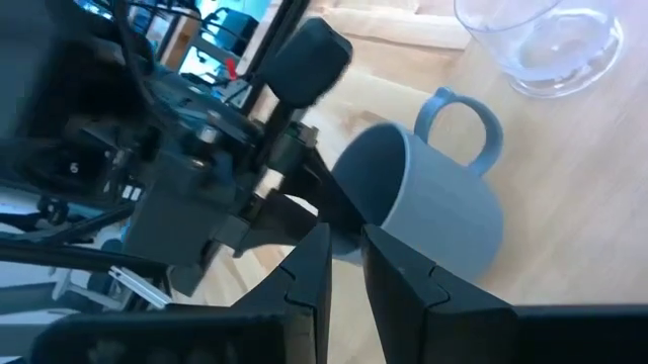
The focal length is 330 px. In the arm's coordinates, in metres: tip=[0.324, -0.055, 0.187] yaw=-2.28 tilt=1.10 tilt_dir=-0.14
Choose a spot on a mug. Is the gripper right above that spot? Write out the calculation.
Mug: pixel (435, 203)
Spot straight below the gripper: (519, 291)
Error right in the picture ≈ -0.004 m
Error up in the picture ≈ 0.034 m
Picture right, in the arm's axes = (cos(yaw), sin(yaw)) = (cos(-2.28), sin(-2.28)) = (-0.651, -0.759)
Picture up, in the arm's axes = (-sin(yaw), cos(yaw)) = (0.759, -0.651)
Move = error right * picture right + error up * picture up = -0.004 * (-0.651, -0.759) + 0.034 * (0.759, -0.651) = (0.028, -0.019) m
Target = tip + move = (0.324, -0.055) + (0.028, -0.019) = (0.352, -0.074) m
Length of the move = sqrt(0.028^2 + (-0.019)^2) = 0.034 m
Lined up (within 0.02 m)? 0.034 >= 0.02, so no
